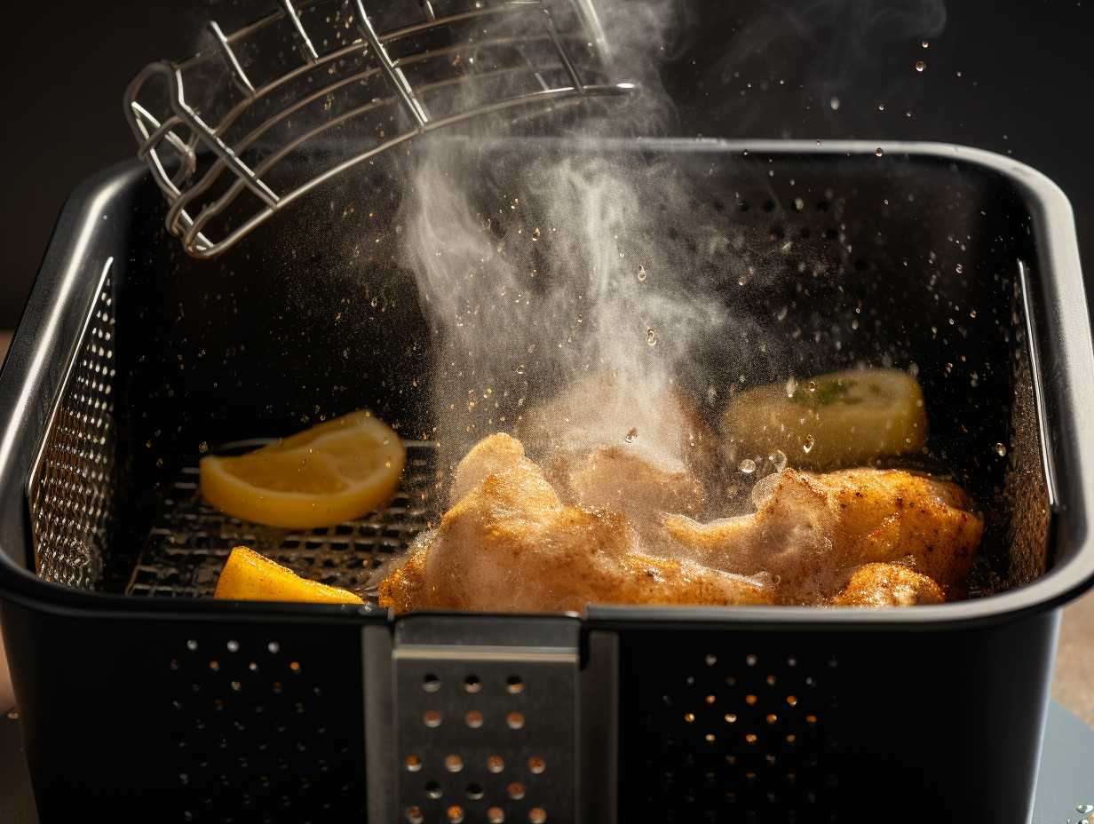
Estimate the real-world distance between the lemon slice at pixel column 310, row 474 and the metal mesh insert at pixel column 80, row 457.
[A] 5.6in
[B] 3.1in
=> [B]
